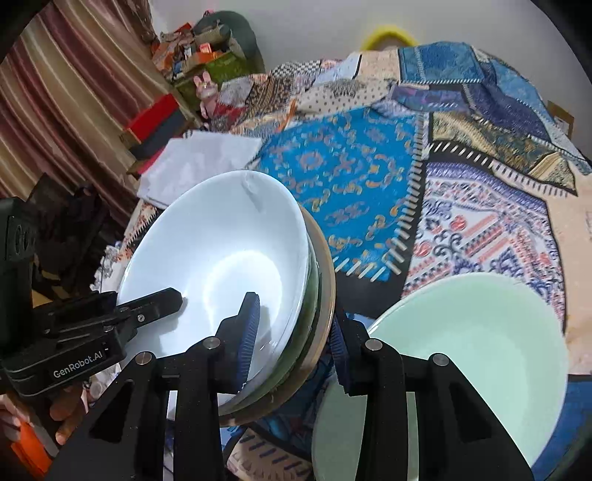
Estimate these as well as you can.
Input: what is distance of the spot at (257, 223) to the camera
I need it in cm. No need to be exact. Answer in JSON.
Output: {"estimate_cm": 15}
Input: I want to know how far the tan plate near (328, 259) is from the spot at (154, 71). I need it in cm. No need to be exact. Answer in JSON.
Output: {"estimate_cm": 173}
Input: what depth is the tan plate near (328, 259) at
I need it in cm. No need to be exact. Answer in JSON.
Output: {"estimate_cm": 11}
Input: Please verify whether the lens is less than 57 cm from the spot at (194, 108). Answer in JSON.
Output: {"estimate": false}
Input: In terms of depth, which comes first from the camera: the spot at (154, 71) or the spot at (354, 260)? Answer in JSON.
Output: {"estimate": "spot at (354, 260)"}
